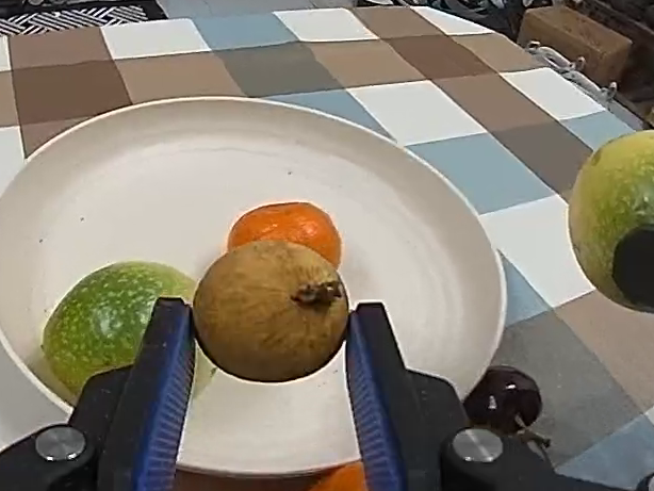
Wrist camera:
Compared with the cream plate seen at (153, 180), the yellow-green fruit seen at (650, 176) sits to the right in the photo.
Moving the cream plate seen at (153, 180) over to the small brown fruit seen at (272, 306) requires a horizontal shift in the frame to the right.
Sliding the small brown fruit seen at (272, 306) over to the cream plate seen at (153, 180) would move it in the image in this vertical direction: up.
In distance from the camera, the cream plate seen at (153, 180) compared with the yellow-green fruit seen at (650, 176) is farther.
The depth of the cream plate seen at (153, 180) relative to the small brown fruit seen at (272, 306), from the camera's perspective: farther.
The yellow-green fruit seen at (650, 176) is the target; the vertical direction the small brown fruit seen at (272, 306) needs to travel in the image is up.
